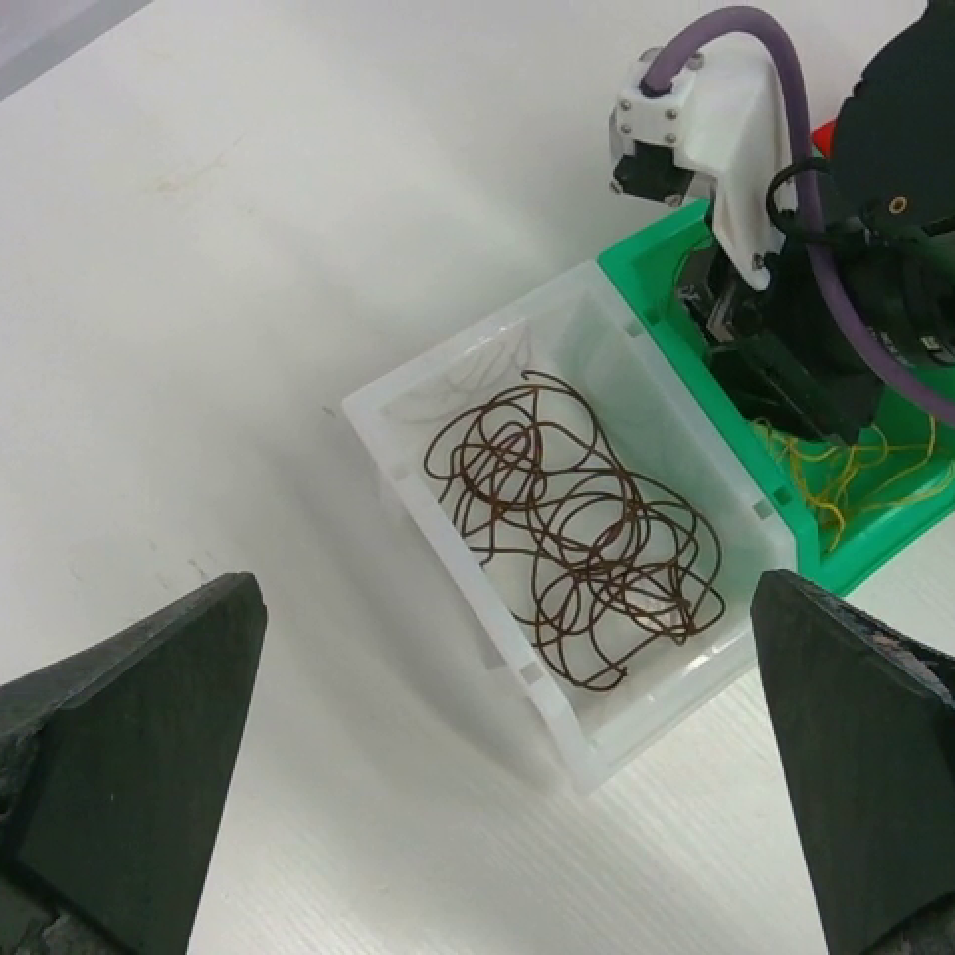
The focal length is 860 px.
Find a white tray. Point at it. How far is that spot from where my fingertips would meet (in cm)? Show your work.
Where the fingertips would meet: pixel (505, 588), depth ~ 14.9 cm
White tray: pixel (570, 333), depth ~ 38.3 cm
Ahead = object depth - fingertip depth = 38.3 - 14.9 = 23.4 cm
Right of the fingertips ~ 2.6 cm
Down from the fingertips ~ -8.4 cm
Straight-line distance = sqrt(ahead**2 + right**2 + down**2) = sqrt(23.4**2 + 2.6**2 + (-8.4)**2) = 25.0 cm
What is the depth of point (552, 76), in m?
0.466
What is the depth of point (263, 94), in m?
0.438
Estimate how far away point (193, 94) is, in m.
0.432
